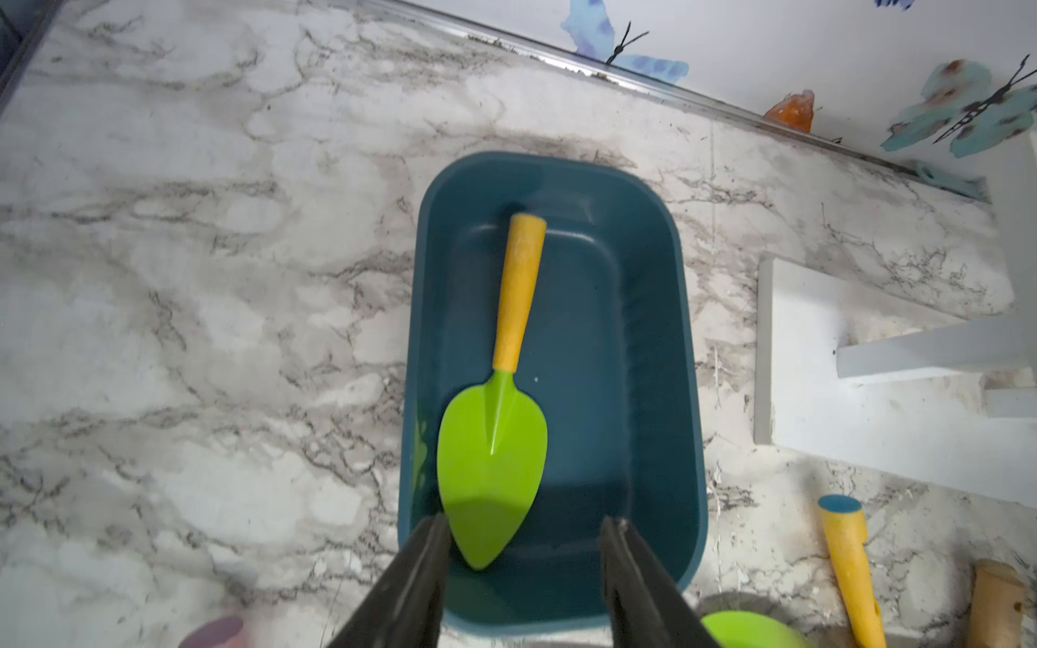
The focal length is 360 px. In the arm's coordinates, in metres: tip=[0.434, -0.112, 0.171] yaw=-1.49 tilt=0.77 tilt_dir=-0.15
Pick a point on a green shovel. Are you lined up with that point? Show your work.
Green shovel: at (492, 450)
Going straight down, the gripper lands at: (473, 480)
Error right in the picture ≈ 0.011 m
Error up in the picture ≈ 0.017 m
Picture right, in the arm's axes = (cos(yaw), sin(yaw)) = (cos(-1.49), sin(-1.49)) = (0.081, -0.997)
Picture up, in the arm's axes = (-sin(yaw), cos(yaw)) = (0.997, 0.081)
Move = error right * picture right + error up * picture up = 0.011 * (0.081, -0.997) + 0.017 * (0.997, 0.081) = (0.018, -0.010) m
Goal = tip + move = (0.434, -0.112) + (0.018, -0.010) = (0.452, -0.122) m
Distance to move = sqrt(0.018^2 + (-0.010)^2) = 0.021 m
Lined up (within 0.02 m)? 0.021 >= 0.02, so no
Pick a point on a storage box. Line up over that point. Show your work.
Storage box: at (618, 365)
Going straight down, the gripper lands at: (473, 480)
Error right in the picture ≈ 0.106 m
Error up in the picture ≈ 0.074 m
Picture right, in the arm's axes = (cos(yaw), sin(yaw)) = (cos(-1.49), sin(-1.49)) = (0.081, -0.997)
Picture up, in the arm's axes = (-sin(yaw), cos(yaw)) = (0.997, 0.081)
Move = error right * picture right + error up * picture up = 0.106 * (0.081, -0.997) + 0.074 * (0.997, 0.081) = (0.082, -0.100) m
Goal = tip + move = (0.434, -0.112) + (0.082, -0.100) = (0.516, -0.212) m
Distance to move = sqrt(0.082^2 + (-0.100)^2) = 0.129 m
Lined up already (within 0.02 m)? 0.129 >= 0.02, so no
